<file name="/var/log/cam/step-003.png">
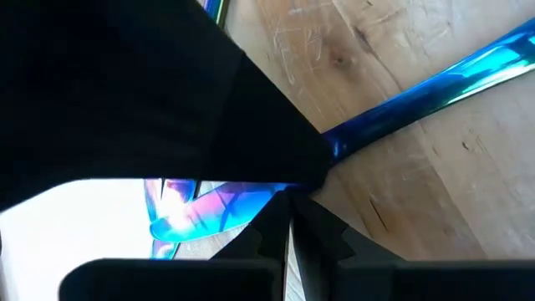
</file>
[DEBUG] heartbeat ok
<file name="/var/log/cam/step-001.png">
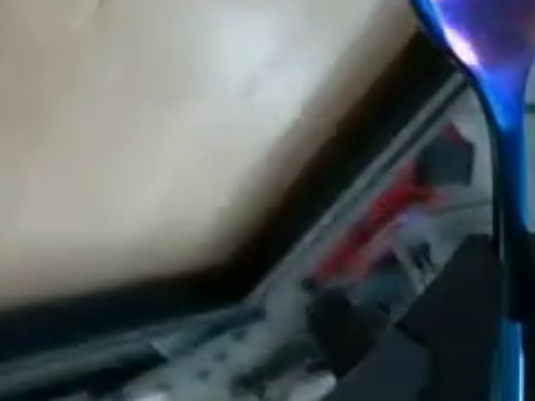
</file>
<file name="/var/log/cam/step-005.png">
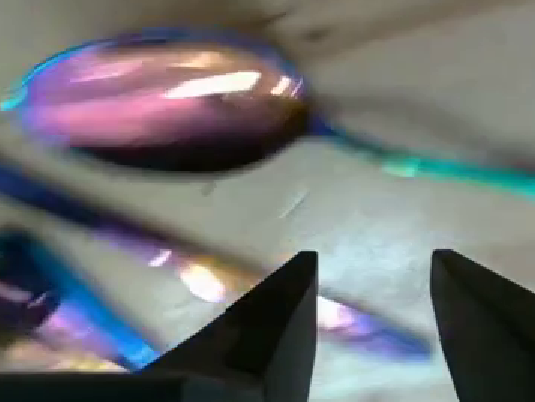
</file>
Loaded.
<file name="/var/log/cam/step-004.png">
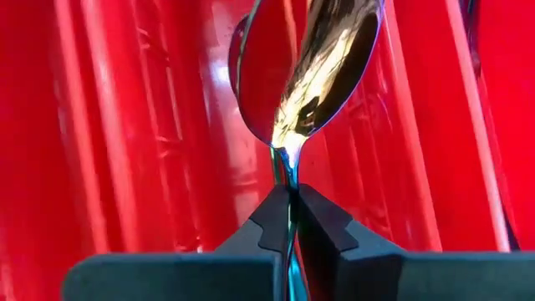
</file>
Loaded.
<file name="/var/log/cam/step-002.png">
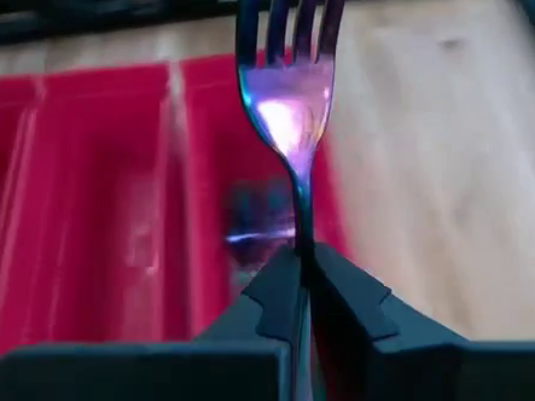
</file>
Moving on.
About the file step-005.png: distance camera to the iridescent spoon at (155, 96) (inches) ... 5
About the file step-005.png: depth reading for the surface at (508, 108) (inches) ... 4
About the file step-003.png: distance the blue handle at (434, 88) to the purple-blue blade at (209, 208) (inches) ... 4
